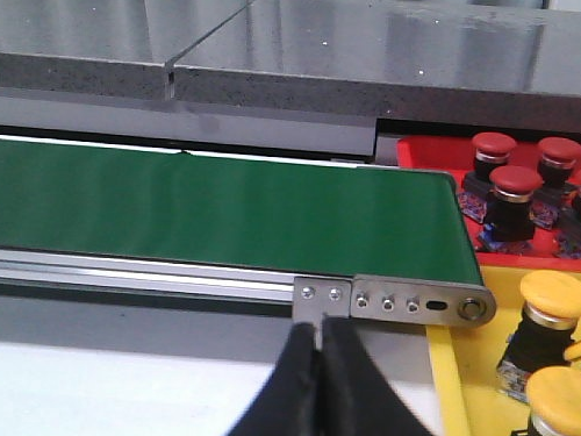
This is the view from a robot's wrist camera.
distance camera point column 80, row 223
Reply in plain English.
=> Depth: 366 millimeters.
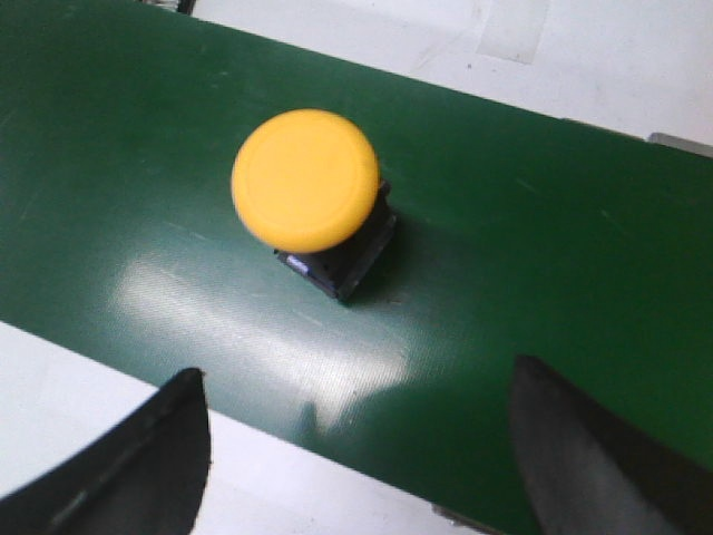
distance camera point column 142, row 118
Reply in plain English.
=> Depth: 233 millimeters.
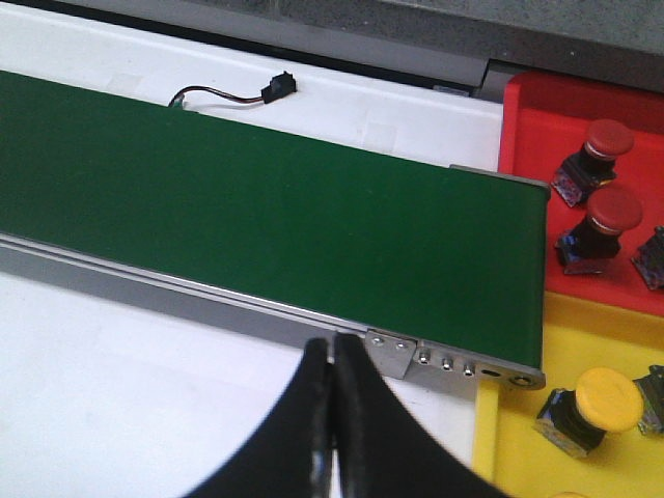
distance camera point column 474, row 83
Reply in plain English.
=> Depth: 557 millimeters.
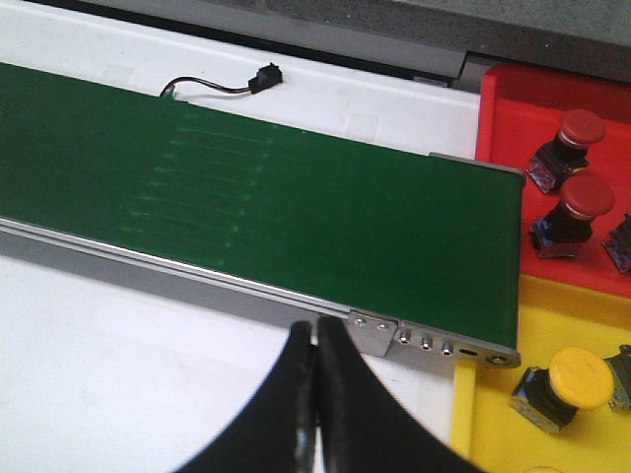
distance camera point column 605, row 327
Reply in plain English.
=> Depth: 394 millimeters.
